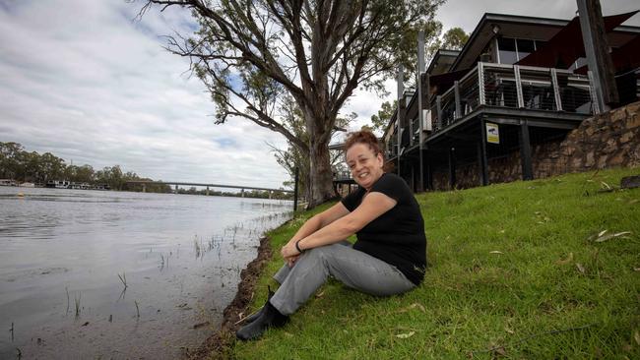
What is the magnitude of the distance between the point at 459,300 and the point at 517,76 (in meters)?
8.23

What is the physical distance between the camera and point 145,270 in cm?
552

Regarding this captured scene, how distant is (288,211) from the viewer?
81.7 feet

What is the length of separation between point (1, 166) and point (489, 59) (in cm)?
9746

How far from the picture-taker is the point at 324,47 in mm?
13109

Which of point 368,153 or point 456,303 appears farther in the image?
point 368,153

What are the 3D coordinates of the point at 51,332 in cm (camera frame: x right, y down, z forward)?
(-283, 162, 309)

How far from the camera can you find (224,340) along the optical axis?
2547 mm

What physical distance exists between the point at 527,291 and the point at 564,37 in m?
12.5

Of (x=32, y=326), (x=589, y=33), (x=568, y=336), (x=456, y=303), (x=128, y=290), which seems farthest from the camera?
(x=589, y=33)

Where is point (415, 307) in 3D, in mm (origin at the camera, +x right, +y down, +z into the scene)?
(738, 990, 2273)

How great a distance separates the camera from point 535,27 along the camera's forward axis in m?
13.0

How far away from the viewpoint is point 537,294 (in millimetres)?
2080

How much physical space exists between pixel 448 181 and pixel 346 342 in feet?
44.8

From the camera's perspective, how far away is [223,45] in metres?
14.6

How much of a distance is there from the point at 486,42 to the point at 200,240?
1567 centimetres

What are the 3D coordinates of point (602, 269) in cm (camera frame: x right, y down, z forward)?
(214, 68, 222)

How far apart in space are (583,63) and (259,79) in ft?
50.4

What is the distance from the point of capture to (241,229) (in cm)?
1220

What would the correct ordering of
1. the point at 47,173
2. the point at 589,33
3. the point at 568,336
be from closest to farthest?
the point at 568,336 → the point at 589,33 → the point at 47,173

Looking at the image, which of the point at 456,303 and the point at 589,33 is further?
the point at 589,33

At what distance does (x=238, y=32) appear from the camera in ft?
37.0

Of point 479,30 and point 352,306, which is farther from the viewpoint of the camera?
point 479,30
